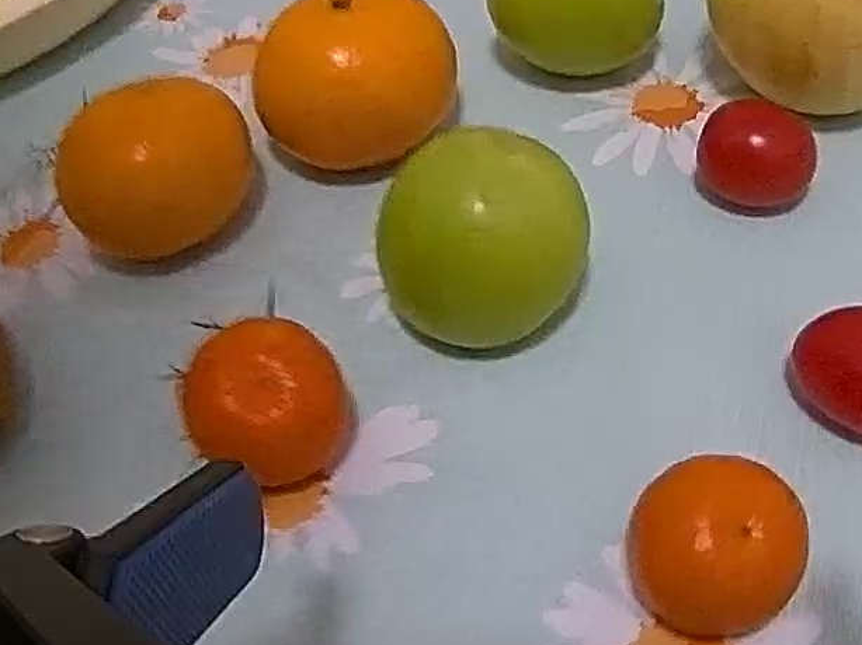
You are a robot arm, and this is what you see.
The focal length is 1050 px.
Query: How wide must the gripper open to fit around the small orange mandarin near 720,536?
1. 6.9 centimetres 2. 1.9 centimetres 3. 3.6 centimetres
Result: 3. 3.6 centimetres
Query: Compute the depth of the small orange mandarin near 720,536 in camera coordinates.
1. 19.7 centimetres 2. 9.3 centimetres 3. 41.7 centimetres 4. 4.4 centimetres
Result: 1. 19.7 centimetres
